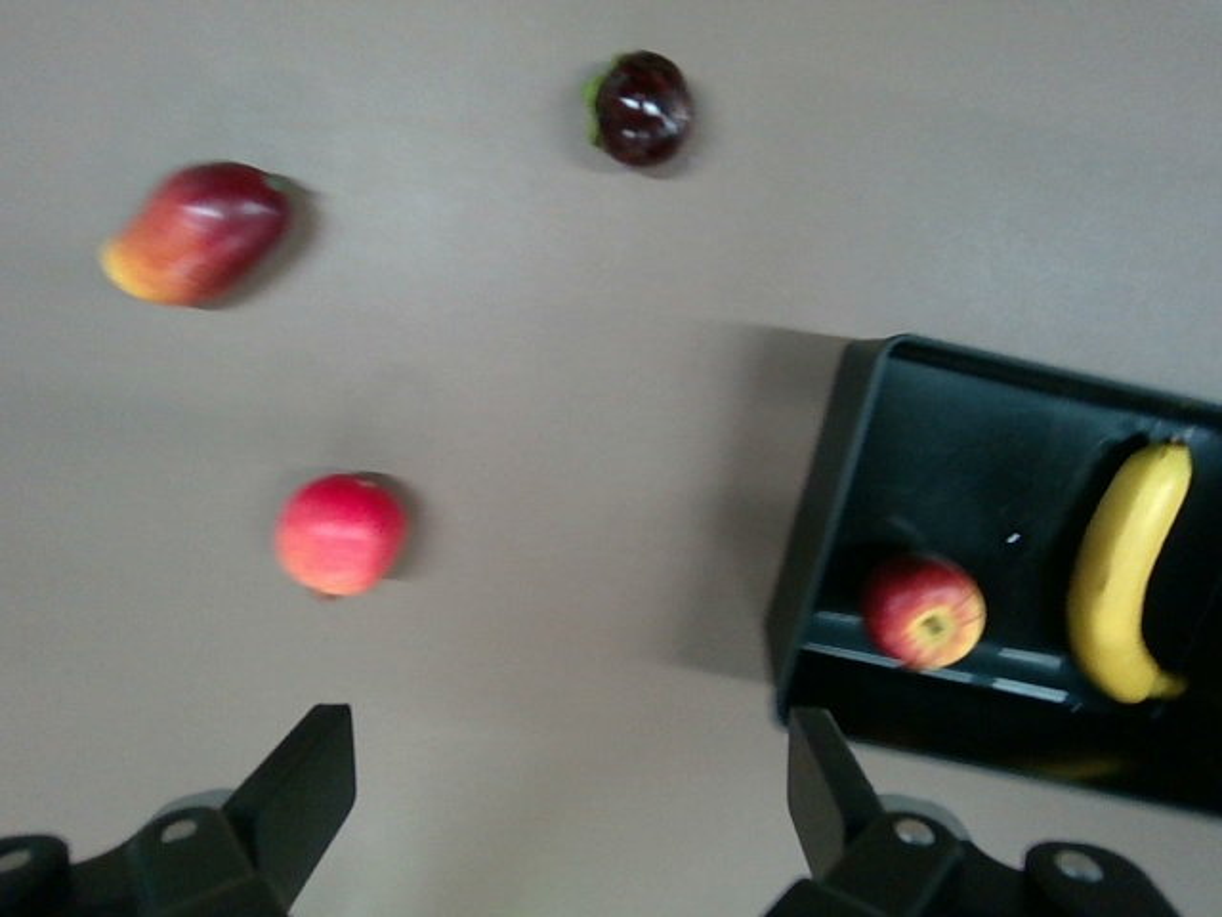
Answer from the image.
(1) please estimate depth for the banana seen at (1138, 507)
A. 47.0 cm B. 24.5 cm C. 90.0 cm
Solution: A
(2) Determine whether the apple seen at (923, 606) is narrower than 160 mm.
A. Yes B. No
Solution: A
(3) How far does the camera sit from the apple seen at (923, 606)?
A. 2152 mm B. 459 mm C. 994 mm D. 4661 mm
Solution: B
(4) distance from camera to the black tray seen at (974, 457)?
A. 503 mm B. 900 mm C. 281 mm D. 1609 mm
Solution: A
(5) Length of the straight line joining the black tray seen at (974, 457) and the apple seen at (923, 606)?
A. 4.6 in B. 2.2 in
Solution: A
